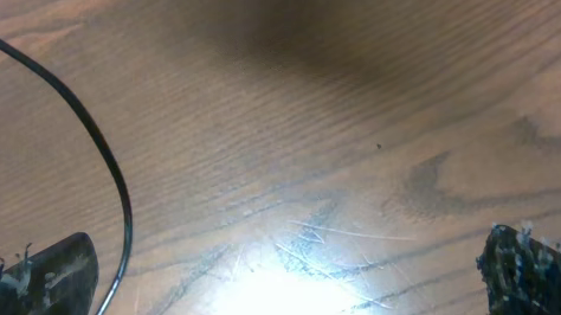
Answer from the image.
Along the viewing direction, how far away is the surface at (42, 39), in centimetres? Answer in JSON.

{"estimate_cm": 26.3}

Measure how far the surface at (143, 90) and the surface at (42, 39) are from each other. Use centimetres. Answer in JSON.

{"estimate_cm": 8.3}

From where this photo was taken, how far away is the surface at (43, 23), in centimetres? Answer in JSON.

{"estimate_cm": 26.2}

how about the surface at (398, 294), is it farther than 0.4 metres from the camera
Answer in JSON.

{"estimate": false}

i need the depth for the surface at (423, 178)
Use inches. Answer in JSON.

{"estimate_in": 9.8}

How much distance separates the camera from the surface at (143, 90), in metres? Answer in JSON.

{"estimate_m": 0.260}

